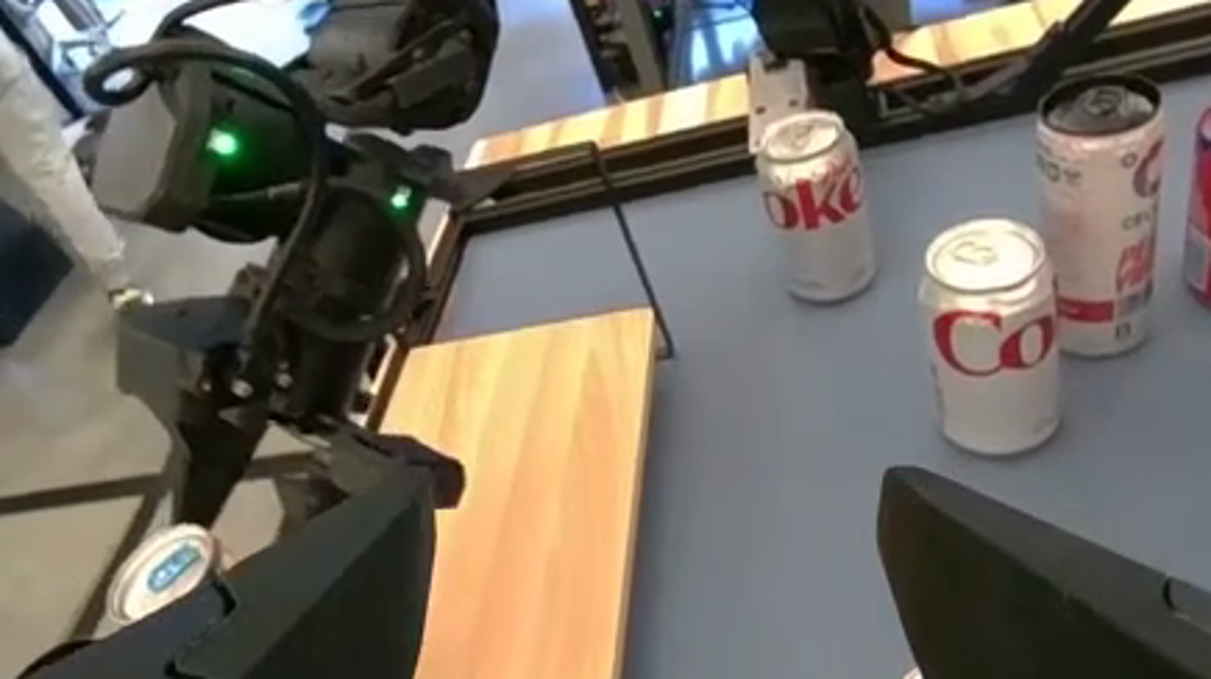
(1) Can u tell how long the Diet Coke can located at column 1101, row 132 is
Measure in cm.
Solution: around 15.5 cm
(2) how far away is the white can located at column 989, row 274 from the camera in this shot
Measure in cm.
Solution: around 43.8 cm
